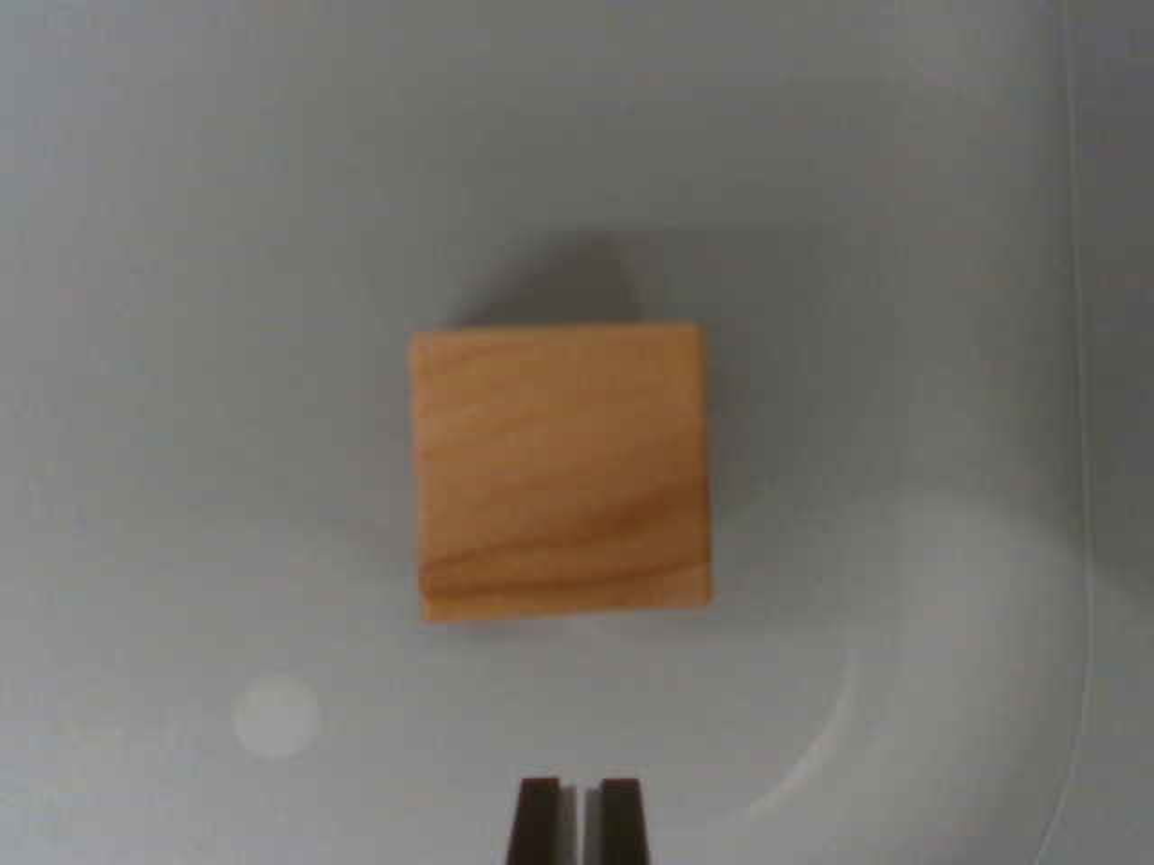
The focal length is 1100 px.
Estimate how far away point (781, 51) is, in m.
0.21
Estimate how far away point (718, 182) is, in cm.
20.7
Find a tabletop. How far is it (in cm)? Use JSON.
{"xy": [217, 271], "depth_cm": 19.8}
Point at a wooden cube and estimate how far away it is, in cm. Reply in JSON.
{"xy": [559, 473], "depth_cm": 16.3}
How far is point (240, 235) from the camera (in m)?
0.20
